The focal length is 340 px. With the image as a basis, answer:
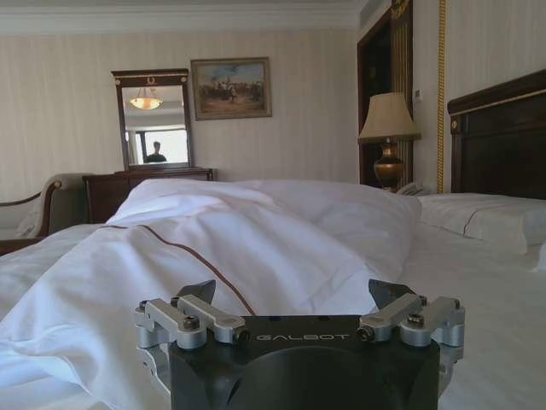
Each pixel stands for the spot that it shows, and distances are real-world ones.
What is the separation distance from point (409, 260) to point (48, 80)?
3830mm

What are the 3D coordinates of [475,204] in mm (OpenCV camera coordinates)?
(812, -22, 1352)

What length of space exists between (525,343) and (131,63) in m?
3.805

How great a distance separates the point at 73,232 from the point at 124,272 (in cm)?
135.2

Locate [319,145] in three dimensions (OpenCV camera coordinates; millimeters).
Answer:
(488, -699, 3668)

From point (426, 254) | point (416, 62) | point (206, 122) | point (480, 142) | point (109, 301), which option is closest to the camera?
point (109, 301)

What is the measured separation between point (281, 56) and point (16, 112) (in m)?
2.741

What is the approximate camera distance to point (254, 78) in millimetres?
3509

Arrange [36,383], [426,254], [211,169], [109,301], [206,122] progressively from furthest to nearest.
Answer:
[206,122] → [211,169] → [426,254] → [109,301] → [36,383]

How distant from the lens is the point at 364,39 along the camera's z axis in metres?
3.302

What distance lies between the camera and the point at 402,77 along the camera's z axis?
101.81 inches

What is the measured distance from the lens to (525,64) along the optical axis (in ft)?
4.878

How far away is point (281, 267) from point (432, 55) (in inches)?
92.00

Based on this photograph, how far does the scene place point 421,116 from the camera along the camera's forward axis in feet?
7.809

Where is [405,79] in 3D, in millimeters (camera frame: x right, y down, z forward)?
(990, -982, 2531)

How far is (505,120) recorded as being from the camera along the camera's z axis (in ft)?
5.120

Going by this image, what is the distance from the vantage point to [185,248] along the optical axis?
364mm

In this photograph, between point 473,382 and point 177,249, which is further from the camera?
point 473,382

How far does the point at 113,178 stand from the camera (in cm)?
304.6

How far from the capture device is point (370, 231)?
0.740 m

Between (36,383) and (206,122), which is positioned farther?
(206,122)

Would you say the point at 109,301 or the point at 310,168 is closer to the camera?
the point at 109,301

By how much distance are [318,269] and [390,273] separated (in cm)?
40.3
